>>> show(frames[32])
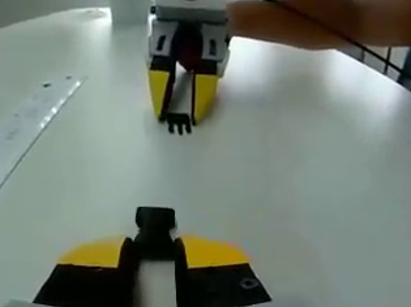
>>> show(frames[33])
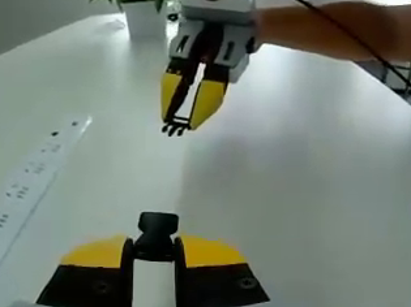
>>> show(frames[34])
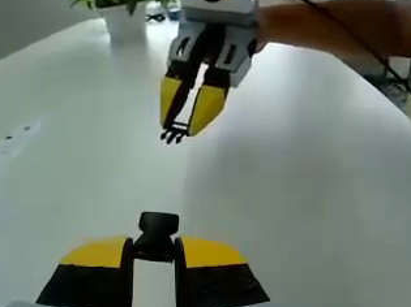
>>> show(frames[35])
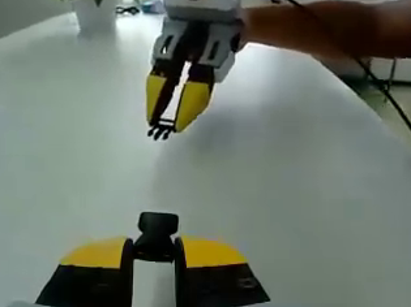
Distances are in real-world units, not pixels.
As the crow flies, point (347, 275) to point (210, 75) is 204mm.
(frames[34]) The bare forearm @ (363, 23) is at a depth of 270mm.
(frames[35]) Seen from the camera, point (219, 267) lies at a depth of 86mm.
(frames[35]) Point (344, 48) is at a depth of 344mm.
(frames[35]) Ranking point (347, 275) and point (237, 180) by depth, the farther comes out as point (237, 180).
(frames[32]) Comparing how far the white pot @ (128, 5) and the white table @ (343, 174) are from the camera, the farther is the white pot.
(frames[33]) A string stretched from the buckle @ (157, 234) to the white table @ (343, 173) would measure 240mm.
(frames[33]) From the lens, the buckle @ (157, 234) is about 126mm away.
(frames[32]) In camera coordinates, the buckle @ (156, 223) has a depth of 137mm.
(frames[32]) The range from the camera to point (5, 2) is 1643mm.
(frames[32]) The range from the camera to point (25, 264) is 104mm.
